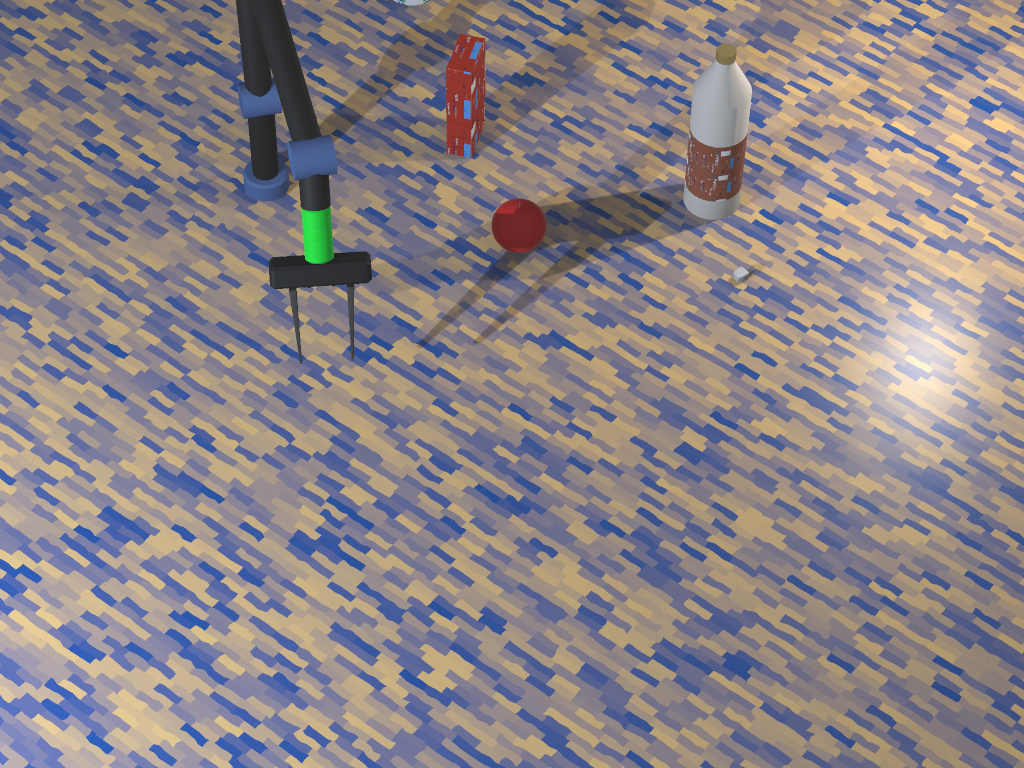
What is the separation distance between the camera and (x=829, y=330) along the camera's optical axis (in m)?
3.954

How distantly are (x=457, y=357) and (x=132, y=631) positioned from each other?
65.9 cm

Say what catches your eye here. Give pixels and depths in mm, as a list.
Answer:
- plug (743,273): 4008 mm
- box (465,95): 4082 mm

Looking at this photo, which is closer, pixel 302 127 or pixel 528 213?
pixel 302 127

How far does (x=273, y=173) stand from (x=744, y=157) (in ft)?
2.376

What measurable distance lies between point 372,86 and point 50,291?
65.4cm

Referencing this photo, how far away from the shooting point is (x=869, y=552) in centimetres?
368.4

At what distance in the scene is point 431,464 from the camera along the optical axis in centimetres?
377.6

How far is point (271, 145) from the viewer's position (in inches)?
159.23

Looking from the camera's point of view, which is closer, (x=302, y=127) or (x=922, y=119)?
(x=302, y=127)

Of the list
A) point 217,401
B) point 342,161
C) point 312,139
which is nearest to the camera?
point 312,139

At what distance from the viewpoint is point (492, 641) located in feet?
11.736

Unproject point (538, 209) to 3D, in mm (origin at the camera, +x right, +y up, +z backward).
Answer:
(40, 264, -4016)

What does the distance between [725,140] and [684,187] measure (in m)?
0.158

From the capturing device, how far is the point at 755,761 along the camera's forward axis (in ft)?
11.347

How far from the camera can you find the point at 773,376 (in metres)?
3.893

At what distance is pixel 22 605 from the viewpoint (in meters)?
3.606

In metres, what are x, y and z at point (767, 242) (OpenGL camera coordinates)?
(0.392, 0.217, -4.070)
